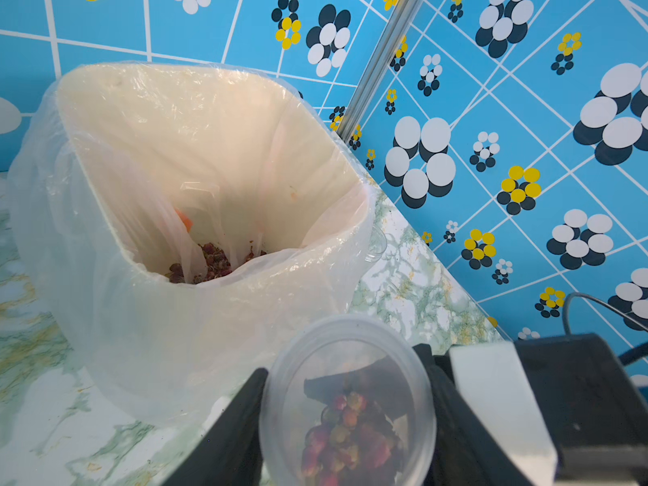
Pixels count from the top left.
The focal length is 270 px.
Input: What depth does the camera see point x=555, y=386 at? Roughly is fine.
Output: 8 cm
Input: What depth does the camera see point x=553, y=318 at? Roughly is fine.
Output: 61 cm
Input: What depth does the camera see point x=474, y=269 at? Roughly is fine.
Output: 70 cm
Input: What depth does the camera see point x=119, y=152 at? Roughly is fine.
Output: 20 cm
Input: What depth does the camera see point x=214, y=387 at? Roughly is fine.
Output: 20 cm
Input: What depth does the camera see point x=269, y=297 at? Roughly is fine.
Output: 18 cm
